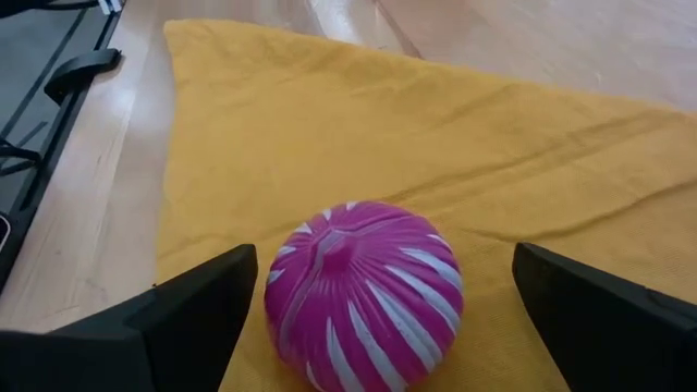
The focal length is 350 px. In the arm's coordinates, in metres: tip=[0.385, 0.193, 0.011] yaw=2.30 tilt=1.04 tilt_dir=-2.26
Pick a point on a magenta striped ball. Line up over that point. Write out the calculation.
Magenta striped ball: pixel (365, 294)
Spot straight below the gripper: (383, 258)
Gap right in the image ≈ -0.003 m
Gap up in the image ≈ -0.019 m
Image right, in the arm's axes = (cos(yaw), sin(yaw)) = (cos(2.30), sin(2.30)) = (-0.666, 0.746)
Image up, in the arm's axes = (-sin(yaw), cos(yaw)) = (-0.746, -0.666)
Move = gap right * image right + gap up * image up = -0.003 * (-0.666, 0.746) + (-0.019) * (-0.746, -0.666) = (0.016, 0.010) m
New position = tip + move = (0.385, 0.193) + (0.016, 0.010) = (0.401, 0.203) m
Distance to move = sqrt(0.016^2 + 0.010^2) = 0.019 m
Lined up to begin with (within 0.02 m)? 0.019 < 0.02, so yes
